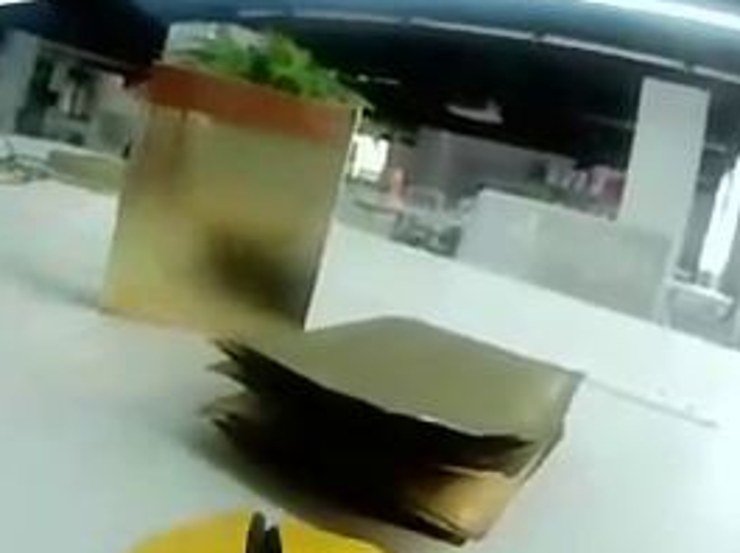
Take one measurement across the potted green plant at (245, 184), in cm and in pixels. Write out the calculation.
Actual size ≈ 12.3 cm
Opposite edges: (133, 156), (333, 206)
Size in pixels = sqrt((333 - 133)^2 + (206 - 156)^2) = 206 px
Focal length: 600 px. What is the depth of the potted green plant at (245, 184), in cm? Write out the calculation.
Distance from the camera = focal length * actual size / size in pixels = 600 * 12.3 / 206 = 35.8 cm
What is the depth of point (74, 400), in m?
0.225
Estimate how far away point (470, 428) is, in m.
0.174
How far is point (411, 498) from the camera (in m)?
0.179
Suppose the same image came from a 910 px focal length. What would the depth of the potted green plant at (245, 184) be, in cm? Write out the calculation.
Distance from the camera = focal length * actual size / size in pixels = 910 * 12.3 / 206 = 54.3 cm
